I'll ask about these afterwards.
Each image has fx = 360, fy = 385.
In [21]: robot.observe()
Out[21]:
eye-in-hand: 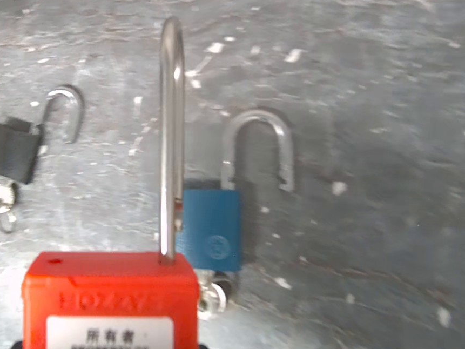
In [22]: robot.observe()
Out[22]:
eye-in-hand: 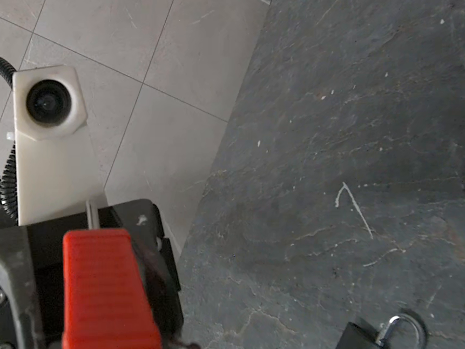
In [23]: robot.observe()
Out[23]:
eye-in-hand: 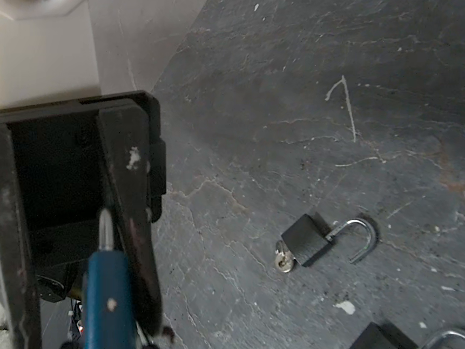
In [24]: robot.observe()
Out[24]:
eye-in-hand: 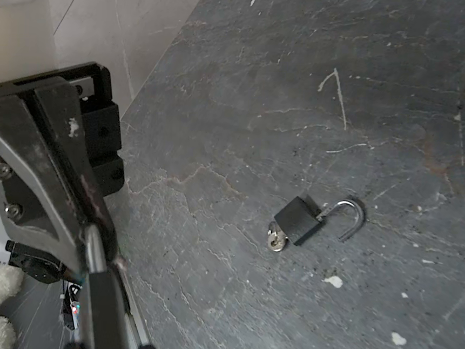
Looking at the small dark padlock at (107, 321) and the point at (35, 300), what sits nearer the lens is the small dark padlock at (107, 321).
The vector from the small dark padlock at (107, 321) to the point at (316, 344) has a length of 26.4 cm.
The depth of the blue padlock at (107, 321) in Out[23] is 7.9 cm.
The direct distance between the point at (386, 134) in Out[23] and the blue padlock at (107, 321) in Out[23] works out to 30.6 cm.
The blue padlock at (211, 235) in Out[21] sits 17.4 cm from the camera.
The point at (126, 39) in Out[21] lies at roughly 19.6 cm from the camera.
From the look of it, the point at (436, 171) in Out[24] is 32.2 cm from the camera.
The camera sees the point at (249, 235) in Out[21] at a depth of 18.8 cm.
